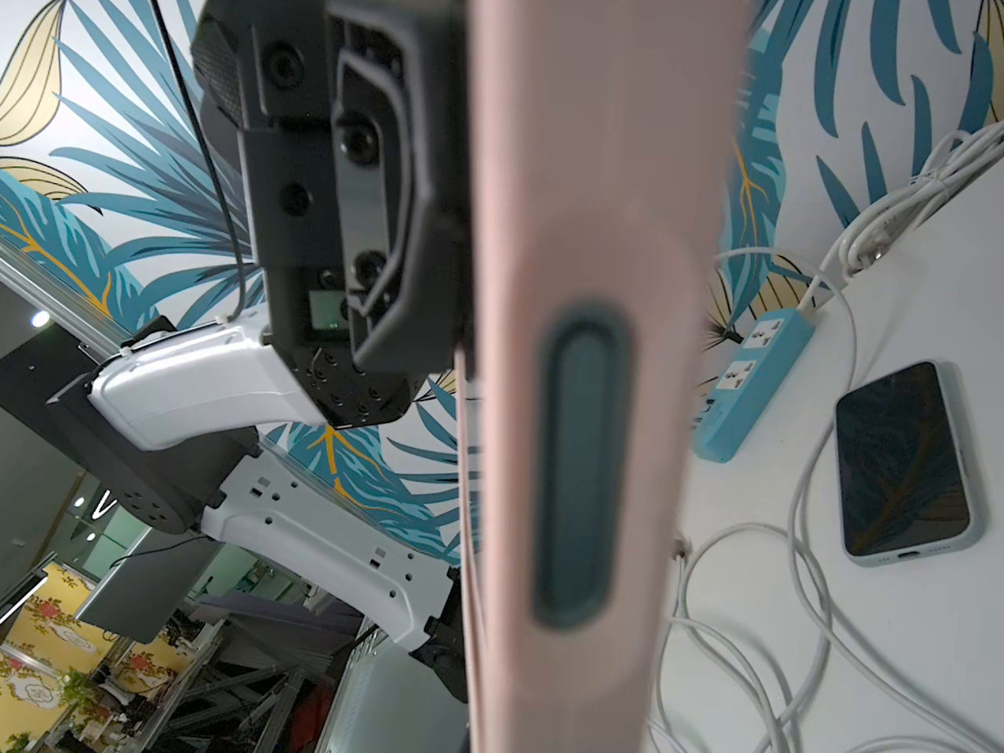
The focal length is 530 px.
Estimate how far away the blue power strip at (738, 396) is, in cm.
49.4
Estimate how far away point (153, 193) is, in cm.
61.7
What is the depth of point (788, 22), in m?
0.497
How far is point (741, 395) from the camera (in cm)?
51.4
